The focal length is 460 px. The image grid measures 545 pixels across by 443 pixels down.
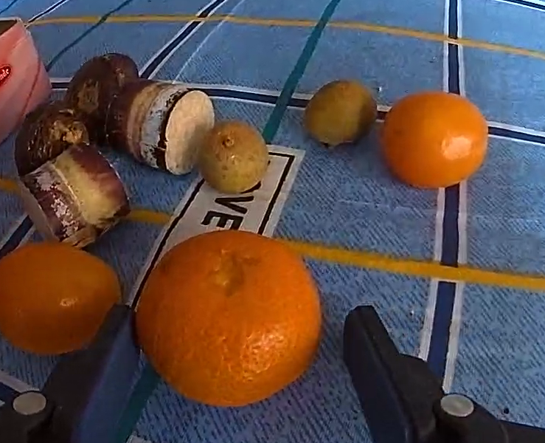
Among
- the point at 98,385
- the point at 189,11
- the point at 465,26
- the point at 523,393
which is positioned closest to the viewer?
the point at 98,385

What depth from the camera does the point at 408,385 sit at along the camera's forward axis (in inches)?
3.32

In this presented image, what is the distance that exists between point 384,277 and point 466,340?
3.3cm

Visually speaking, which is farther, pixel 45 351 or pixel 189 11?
pixel 189 11

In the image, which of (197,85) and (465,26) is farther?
(465,26)

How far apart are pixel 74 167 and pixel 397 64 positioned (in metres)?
0.162

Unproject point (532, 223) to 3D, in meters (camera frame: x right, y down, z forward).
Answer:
(0.094, 0.002, 0.145)

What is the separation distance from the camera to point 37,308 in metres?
0.111

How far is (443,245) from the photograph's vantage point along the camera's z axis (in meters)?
0.143

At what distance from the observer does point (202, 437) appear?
11.0 centimetres

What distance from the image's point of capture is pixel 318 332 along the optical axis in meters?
0.108

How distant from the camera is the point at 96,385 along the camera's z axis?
81 millimetres

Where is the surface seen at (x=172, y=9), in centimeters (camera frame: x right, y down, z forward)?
(-6.7, -14.5, 28.1)

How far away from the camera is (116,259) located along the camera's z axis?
0.149 m

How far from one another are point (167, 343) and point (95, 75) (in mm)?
135

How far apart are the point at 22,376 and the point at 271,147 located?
0.126 metres

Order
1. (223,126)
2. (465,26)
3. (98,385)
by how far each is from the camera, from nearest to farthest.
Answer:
1. (98,385)
2. (223,126)
3. (465,26)

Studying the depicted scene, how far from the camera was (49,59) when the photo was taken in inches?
9.96

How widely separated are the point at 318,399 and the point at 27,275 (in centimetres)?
8.8

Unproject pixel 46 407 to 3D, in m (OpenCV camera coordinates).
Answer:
(-0.041, 0.035, 0.071)

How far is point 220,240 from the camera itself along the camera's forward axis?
111 mm

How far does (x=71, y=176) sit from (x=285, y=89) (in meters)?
0.110

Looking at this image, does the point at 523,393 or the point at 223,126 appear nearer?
the point at 523,393
